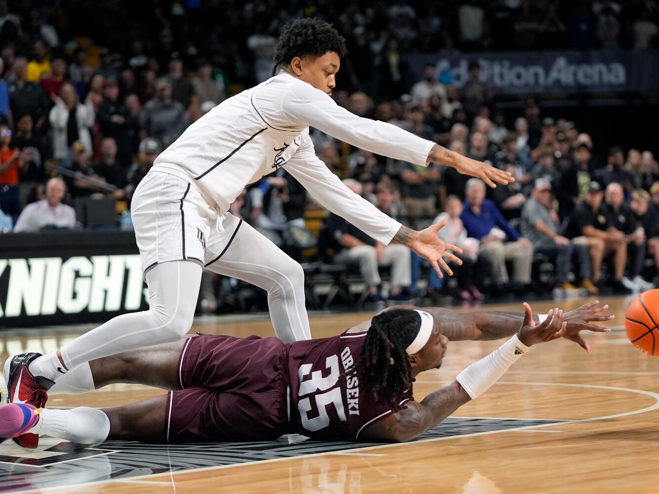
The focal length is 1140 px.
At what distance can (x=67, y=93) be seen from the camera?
15.7m

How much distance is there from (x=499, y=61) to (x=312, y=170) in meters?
17.6

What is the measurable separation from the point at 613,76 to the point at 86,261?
14.4 m

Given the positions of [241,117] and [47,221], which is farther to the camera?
[47,221]

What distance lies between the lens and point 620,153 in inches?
737

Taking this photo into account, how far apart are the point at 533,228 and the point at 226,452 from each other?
12.4 m

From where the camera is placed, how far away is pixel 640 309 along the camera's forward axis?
5875mm

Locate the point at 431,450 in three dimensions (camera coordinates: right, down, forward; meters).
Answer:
(0.45, 0.89, 4.95)

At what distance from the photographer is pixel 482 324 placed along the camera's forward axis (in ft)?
17.4

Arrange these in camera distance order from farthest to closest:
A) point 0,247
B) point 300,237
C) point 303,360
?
point 300,237 → point 0,247 → point 303,360

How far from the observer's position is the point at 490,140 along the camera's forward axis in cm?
1906

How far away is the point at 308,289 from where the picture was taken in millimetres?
15106

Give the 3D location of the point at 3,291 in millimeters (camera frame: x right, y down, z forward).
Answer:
(-3551, 484, 12501)

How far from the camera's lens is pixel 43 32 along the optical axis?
60.2ft

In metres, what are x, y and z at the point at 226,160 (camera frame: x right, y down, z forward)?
(-0.51, -0.43, 5.61)

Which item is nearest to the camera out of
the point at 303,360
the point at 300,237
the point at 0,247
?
the point at 303,360

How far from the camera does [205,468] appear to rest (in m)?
4.63

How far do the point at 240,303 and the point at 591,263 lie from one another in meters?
5.71

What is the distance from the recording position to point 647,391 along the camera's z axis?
691 cm

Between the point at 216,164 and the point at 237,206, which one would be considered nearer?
the point at 216,164

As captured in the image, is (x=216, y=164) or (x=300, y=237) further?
(x=300, y=237)

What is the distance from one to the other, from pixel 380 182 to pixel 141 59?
5496 mm

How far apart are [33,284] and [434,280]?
5761mm
